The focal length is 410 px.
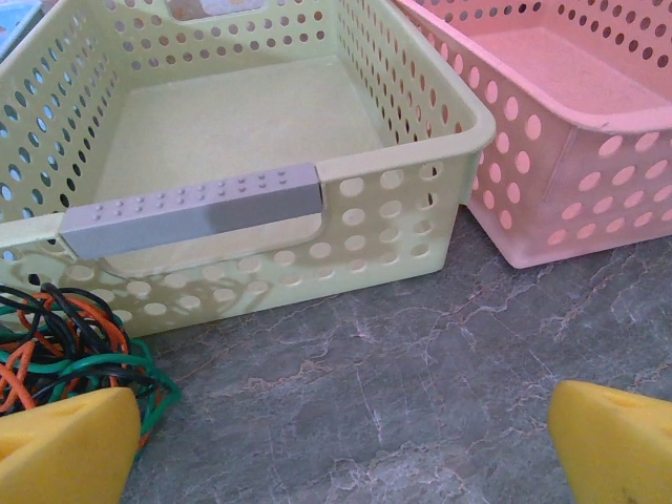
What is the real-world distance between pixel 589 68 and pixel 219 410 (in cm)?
36.8

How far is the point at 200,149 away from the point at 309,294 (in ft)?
0.52

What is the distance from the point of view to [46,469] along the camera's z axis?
0.220 feet

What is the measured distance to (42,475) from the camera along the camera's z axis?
6.6 centimetres

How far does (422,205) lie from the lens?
156mm

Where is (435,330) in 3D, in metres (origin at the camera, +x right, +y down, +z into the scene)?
(0.042, 0.036, 0.181)

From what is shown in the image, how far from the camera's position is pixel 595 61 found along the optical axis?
338 mm

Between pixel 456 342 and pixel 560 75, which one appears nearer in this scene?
pixel 456 342

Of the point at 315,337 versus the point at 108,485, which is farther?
the point at 315,337

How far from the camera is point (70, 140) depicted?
0.25 metres

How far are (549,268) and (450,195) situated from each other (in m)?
0.08

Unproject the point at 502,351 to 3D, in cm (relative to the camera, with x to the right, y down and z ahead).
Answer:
(6.8, 4.3, 17.1)

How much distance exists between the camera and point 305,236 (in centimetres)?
15.9

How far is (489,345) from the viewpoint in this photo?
17.3cm

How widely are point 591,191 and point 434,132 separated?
7.0 cm

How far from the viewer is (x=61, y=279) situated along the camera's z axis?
14.2cm

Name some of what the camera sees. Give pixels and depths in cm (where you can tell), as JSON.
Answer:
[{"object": "pink basket", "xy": [557, 158], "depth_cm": 14.2}, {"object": "green basket", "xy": [399, 158], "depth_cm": 13.2}, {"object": "cables", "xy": [63, 348]}]

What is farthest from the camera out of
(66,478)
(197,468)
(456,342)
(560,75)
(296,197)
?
(560,75)
